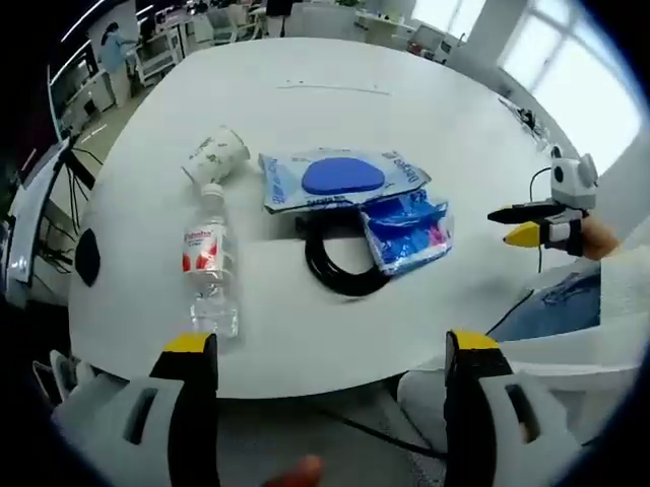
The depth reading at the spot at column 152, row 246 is 221 millimeters.
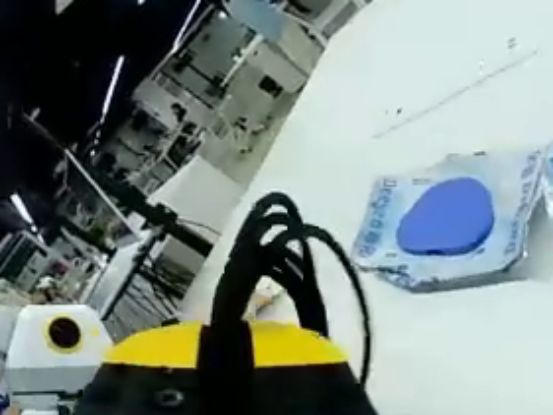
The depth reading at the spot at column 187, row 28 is 5041 millimeters.
